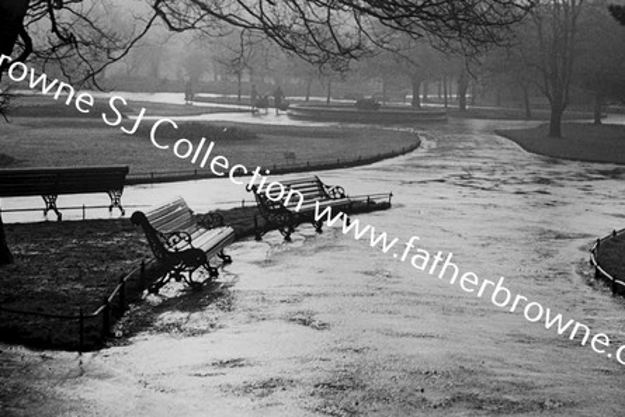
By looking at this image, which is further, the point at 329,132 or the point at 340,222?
the point at 329,132

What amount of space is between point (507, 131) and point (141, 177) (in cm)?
3703

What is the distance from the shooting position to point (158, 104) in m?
78.5

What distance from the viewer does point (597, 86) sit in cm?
4980

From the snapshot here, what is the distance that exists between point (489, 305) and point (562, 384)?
340 centimetres

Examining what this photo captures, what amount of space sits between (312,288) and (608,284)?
14.5ft

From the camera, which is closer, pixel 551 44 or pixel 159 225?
pixel 159 225

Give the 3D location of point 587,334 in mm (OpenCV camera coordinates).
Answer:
(3159, 1450, 10372)

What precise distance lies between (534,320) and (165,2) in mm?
8801

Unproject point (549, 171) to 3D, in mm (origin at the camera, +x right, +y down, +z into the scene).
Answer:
(8655, -1334, 32850)

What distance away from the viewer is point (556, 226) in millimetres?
19048

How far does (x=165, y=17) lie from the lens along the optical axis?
1500 cm

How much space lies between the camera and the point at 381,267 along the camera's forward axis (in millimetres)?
14081

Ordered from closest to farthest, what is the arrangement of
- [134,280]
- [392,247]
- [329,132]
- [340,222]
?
[134,280] < [392,247] < [340,222] < [329,132]

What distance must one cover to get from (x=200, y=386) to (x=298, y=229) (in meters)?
9.76

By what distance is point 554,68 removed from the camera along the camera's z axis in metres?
53.9

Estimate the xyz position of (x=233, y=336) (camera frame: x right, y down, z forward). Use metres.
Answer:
(-0.86, 1.40, 9.85)

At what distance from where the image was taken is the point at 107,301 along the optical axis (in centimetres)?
985

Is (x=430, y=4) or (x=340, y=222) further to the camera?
(x=340, y=222)

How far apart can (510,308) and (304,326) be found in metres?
3.02

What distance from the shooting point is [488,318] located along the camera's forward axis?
11.2 m

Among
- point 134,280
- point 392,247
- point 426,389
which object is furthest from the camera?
point 392,247

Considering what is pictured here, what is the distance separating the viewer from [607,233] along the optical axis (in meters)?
18.4
